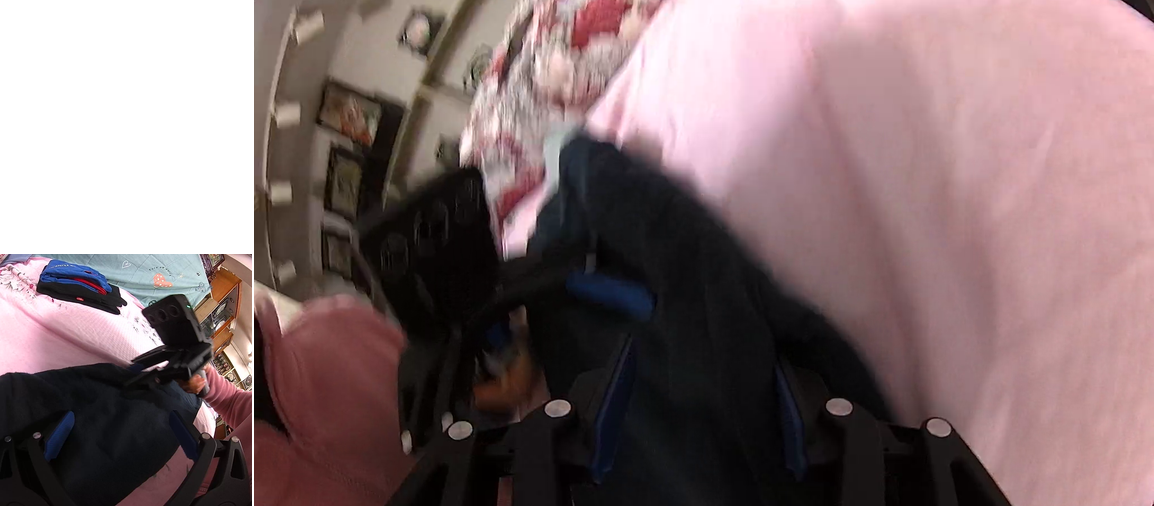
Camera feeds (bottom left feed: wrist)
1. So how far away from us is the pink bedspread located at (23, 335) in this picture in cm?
10.9 centimeters
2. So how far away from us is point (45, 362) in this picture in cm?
12.0 centimeters
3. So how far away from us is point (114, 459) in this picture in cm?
11.2 centimeters
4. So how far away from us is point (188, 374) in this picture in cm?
11.2 centimeters
